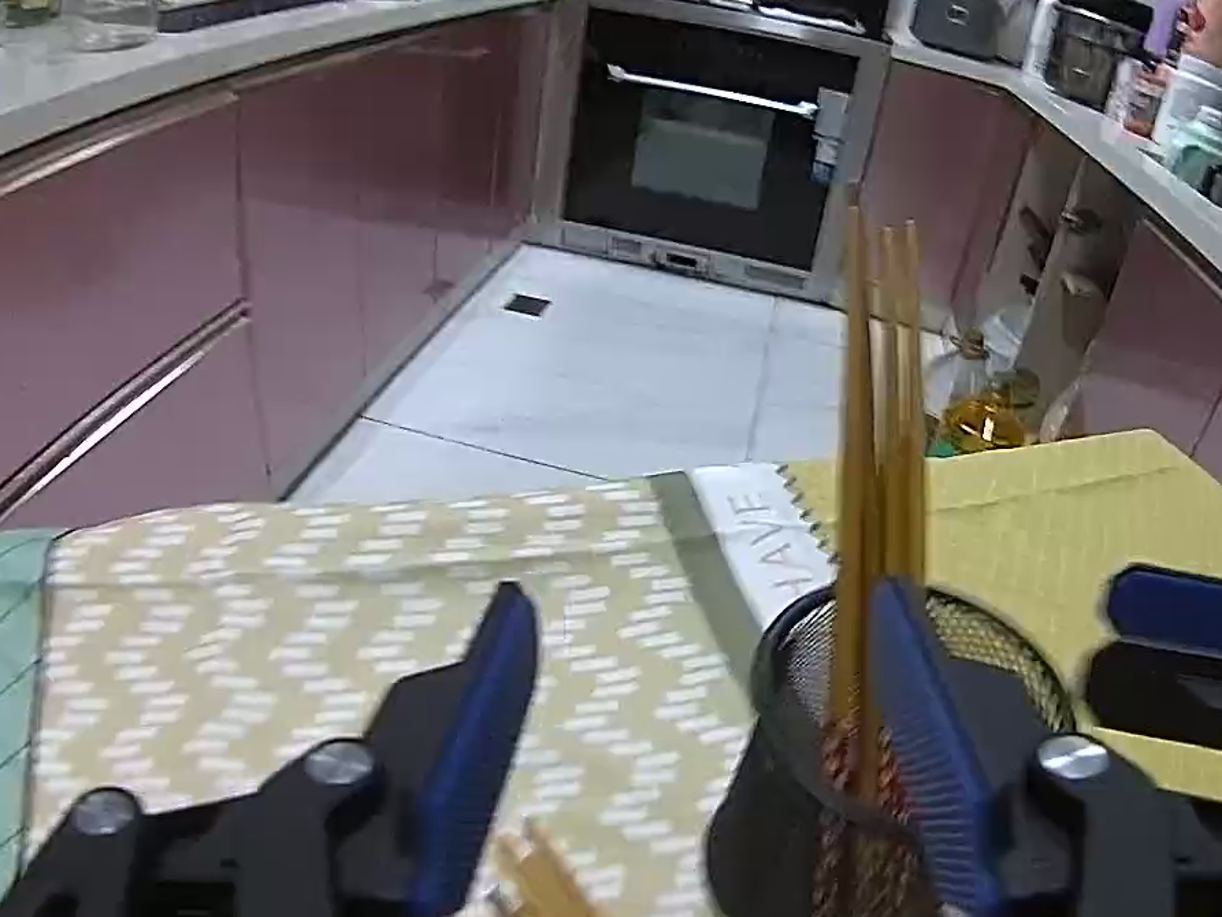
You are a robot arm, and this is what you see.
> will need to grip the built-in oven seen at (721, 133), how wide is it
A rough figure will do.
82 cm
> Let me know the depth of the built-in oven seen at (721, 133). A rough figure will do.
227 cm
